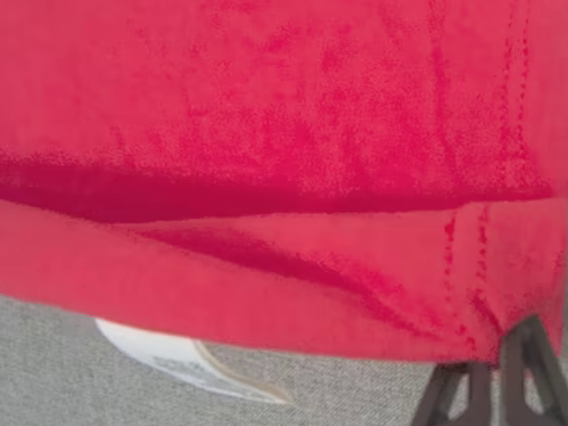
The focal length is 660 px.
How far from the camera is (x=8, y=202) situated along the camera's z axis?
236 mm

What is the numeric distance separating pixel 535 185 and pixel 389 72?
0.154 ft

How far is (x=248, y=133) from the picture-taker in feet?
0.63

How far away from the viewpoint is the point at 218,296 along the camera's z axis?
0.18 metres

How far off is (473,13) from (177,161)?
98 mm

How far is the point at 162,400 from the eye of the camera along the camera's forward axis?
0.754 ft

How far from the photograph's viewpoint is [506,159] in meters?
0.14

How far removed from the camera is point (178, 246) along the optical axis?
19.1 cm

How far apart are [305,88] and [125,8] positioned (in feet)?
0.23

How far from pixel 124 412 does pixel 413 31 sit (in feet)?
0.53

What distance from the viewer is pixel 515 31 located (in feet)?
0.47

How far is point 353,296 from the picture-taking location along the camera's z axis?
0.511ft

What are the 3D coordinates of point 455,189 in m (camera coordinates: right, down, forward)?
(0.039, -0.006, 0.150)

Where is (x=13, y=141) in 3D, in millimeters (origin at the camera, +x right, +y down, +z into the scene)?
(-86, -23, 257)

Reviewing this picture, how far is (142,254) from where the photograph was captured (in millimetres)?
194

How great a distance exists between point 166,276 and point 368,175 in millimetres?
60

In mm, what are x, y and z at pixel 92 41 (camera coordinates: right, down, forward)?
(-55, -52, 231)

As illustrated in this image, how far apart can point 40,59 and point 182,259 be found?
10.0 centimetres
